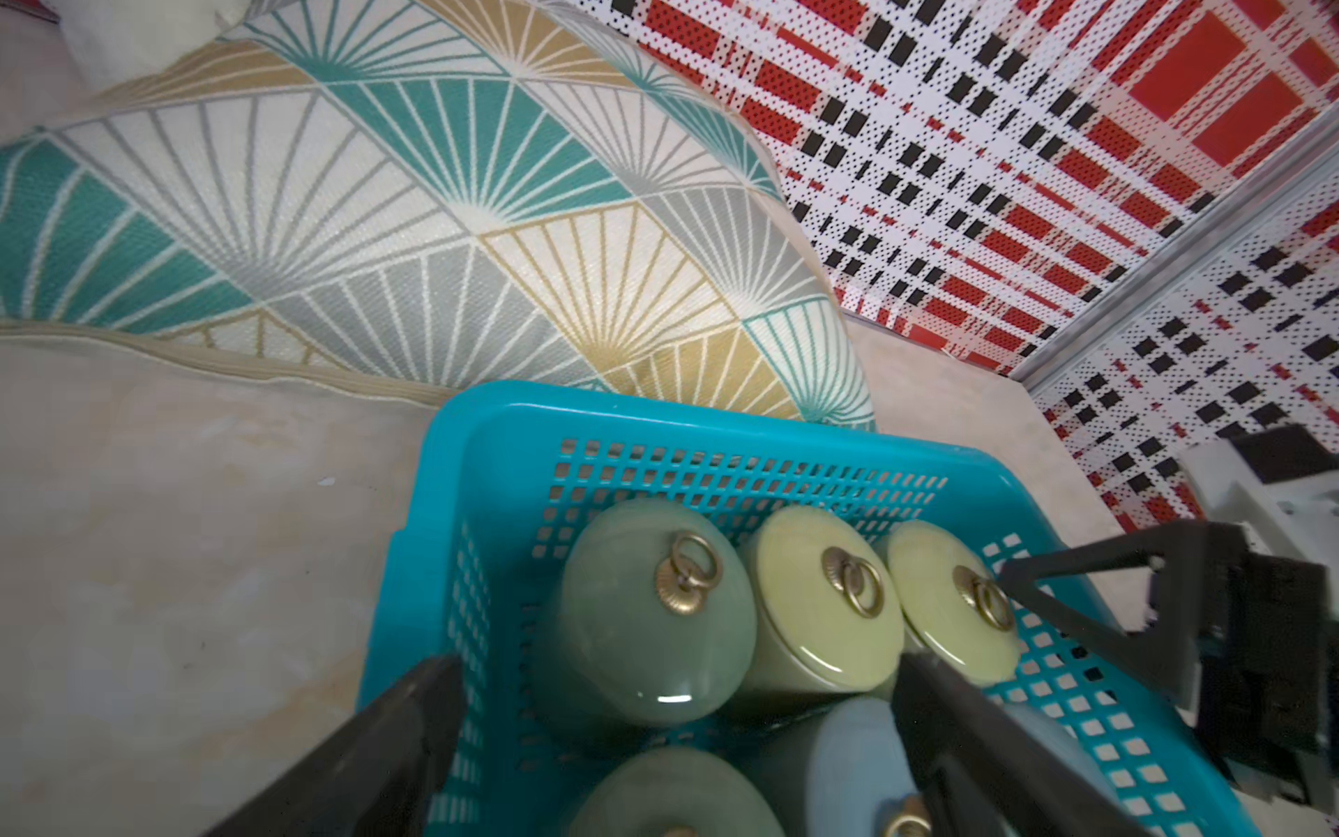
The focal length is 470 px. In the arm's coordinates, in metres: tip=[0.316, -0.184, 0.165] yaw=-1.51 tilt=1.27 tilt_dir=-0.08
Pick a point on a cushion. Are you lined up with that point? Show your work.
Cushion: at (429, 196)
Going straight down, the gripper lands at: (526, 793)
Offset right in the image ≈ -0.097 m
Offset up in the image ≈ 0.151 m
Image right, in the arm's axes = (cos(yaw), sin(yaw)) = (cos(-1.51), sin(-1.51)) = (0.061, -0.998)
Image up, in the arm's axes = (-sin(yaw), cos(yaw)) = (0.998, 0.061)
Move = offset right * image right + offset up * image up = -0.097 * (0.061, -0.998) + 0.151 * (0.998, 0.061) = (0.145, 0.106) m
Target = tip + move = (0.316, -0.184) + (0.145, 0.106) = (0.461, -0.078) m
Length of the move = sqrt(0.145^2 + 0.106^2) = 0.180 m
Lined up (within 0.02 m)? 0.180 >= 0.02, so no
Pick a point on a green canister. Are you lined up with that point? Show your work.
Green canister: at (648, 626)
Going straight down, the gripper lands at: (526, 793)
Offset right in the image ≈ 0.017 m
Offset up in the image ≈ 0.035 m
Image right, in the arm's axes = (cos(yaw), sin(yaw)) = (cos(-1.51), sin(-1.51)) = (0.061, -0.998)
Image up, in the arm's axes = (-sin(yaw), cos(yaw)) = (0.998, 0.061)
Move = offset right * image right + offset up * image up = 0.017 * (0.061, -0.998) + 0.035 * (0.998, 0.061) = (0.036, -0.015) m
Target = tip + move = (0.316, -0.184) + (0.036, -0.015) = (0.352, -0.199) m
Length of the move = sqrt(0.036^2 + (-0.015)^2) = 0.039 m
Lined up (within 0.02 m)? 0.039 >= 0.02, so no
